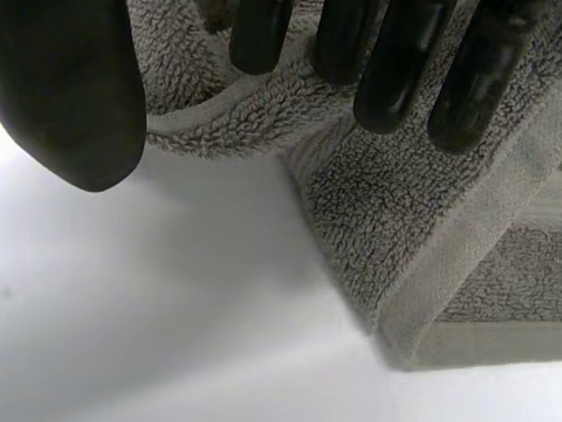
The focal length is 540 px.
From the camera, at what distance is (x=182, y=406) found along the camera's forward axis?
171 millimetres

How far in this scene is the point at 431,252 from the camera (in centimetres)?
20.5

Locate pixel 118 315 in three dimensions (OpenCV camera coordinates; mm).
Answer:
(-51, 32, 172)

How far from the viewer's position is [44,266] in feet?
0.550

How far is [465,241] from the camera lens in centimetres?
20.0

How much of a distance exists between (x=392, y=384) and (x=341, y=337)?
0.089ft

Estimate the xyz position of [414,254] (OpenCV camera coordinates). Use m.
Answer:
(0.050, 0.016, 0.206)

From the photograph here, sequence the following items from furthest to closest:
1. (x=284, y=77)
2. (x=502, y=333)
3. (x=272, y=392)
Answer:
(x=502, y=333) → (x=272, y=392) → (x=284, y=77)

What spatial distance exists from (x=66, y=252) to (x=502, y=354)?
0.193 m

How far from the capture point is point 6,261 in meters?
0.163

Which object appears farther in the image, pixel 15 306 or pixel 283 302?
pixel 283 302

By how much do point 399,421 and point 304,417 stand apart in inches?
1.66

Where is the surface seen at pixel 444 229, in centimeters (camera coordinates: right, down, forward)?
(6.0, 0.7, 20.0)

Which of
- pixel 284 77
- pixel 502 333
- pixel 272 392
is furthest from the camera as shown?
pixel 502 333

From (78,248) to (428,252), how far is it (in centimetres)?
12.4

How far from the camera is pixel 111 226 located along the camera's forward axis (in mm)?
184

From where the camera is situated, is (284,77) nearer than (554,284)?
Yes

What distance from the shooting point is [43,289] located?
0.165m

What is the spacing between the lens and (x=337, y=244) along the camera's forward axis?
22.2cm

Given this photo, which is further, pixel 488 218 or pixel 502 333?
pixel 502 333

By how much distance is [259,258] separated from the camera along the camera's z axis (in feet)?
0.687

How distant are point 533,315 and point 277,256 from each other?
141 mm

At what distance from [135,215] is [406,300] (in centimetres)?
10.7
